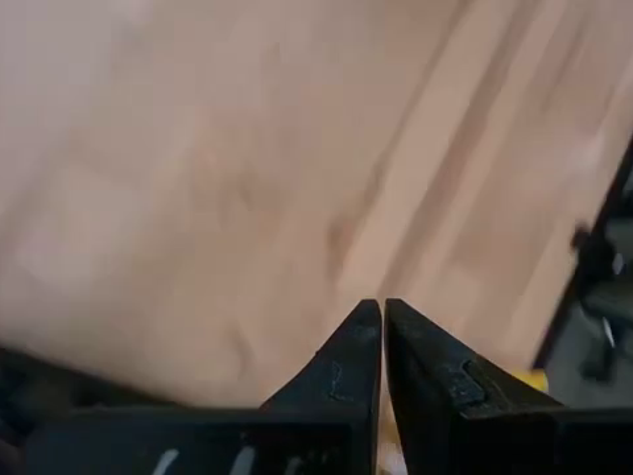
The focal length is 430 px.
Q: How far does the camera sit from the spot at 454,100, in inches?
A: Approx. 13.7 in
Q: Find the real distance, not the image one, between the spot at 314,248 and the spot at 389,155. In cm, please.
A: Approx. 9.6 cm
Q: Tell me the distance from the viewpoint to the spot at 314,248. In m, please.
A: Approx. 0.326 m
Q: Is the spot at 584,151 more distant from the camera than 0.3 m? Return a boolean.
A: True
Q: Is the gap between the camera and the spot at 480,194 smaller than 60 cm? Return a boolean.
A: True
